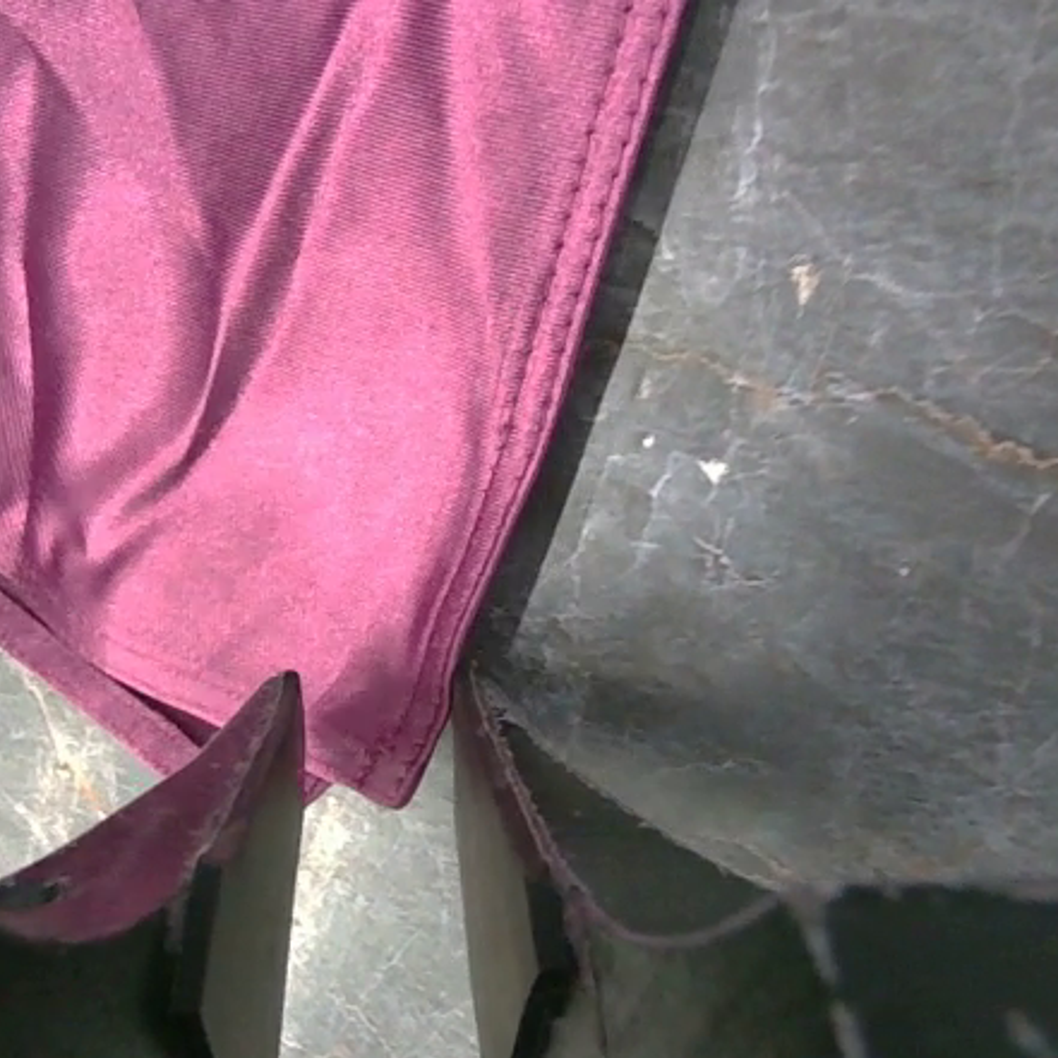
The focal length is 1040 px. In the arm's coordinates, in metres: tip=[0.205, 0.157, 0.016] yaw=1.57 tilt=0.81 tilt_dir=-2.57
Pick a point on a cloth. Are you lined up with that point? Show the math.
Cloth: pixel (106, 277)
Spot straight below the gripper: (398, 683)
Offset right in the picture ≈ -0.052 m
Offset up in the picture ≈ 0.060 m
Picture right, in the arm's axes = (cos(yaw), sin(yaw)) = (cos(1.57), sin(1.57)) = (0.001, 1.000)
Picture up, in the arm's axes = (-sin(yaw), cos(yaw)) = (-1.000, 0.001)
Move = offset right * picture right + offset up * picture up = -0.052 * (0.001, 1.000) + 0.060 * (-1.000, 0.001) = (-0.060, -0.052) m
New position = tip + move = (0.205, 0.157) + (-0.060, -0.052) = (0.145, 0.105) m
Length of the move = sqrt((-0.060)^2 + (-0.052)^2) = 0.079 m
Lined up (within 0.02 m)? 0.079 >= 0.02, so no
